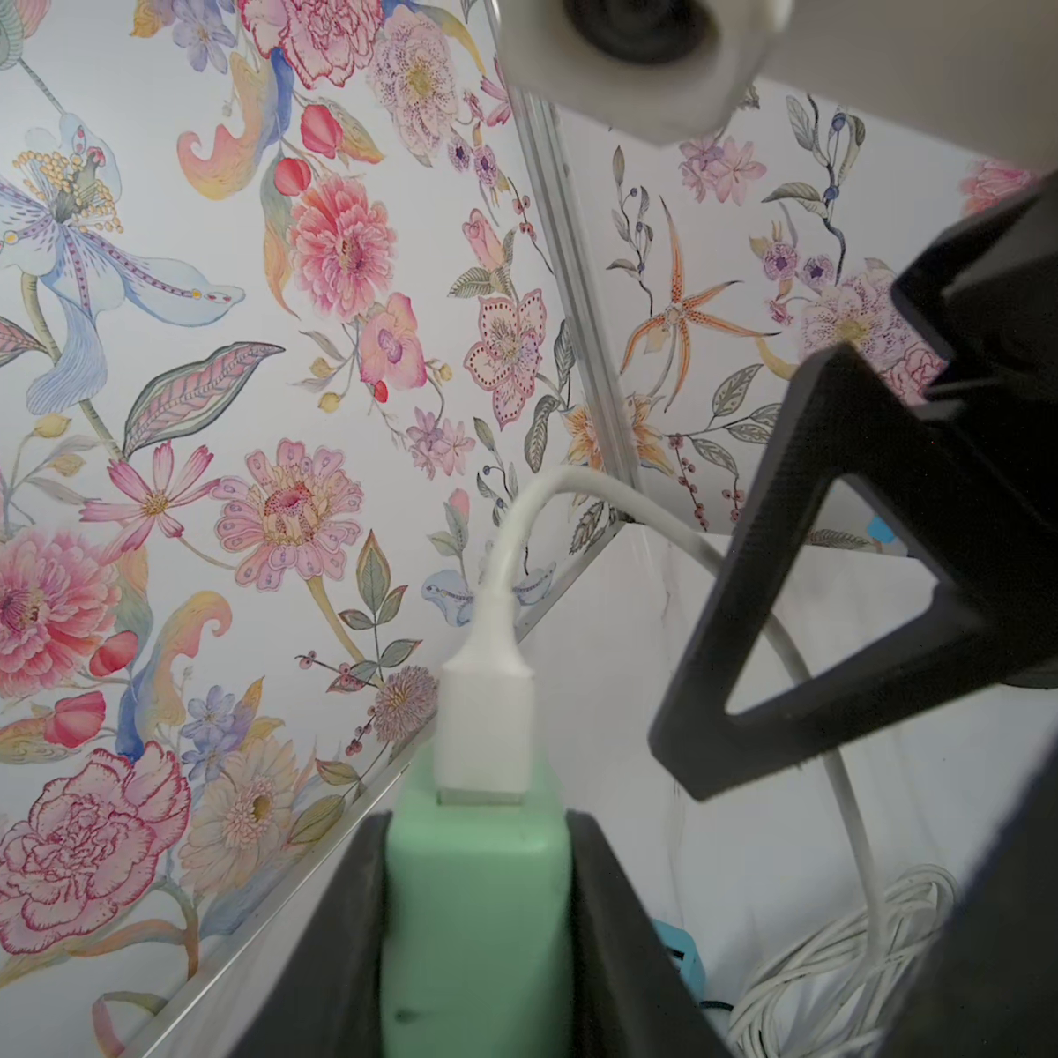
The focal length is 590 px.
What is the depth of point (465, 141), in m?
0.697
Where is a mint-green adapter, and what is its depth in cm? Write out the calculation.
Pixel: (511, 1011)
Opposite edges: (386, 901), (569, 901)
Size in the image = 569 - 386 = 183 px
True size ≈ 2.3 cm
Distance from the camera = focal length * true size / size in the image = 590 * 2.3 / 183 = 7.4 cm
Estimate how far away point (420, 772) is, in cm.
8.5
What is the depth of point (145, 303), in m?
0.485
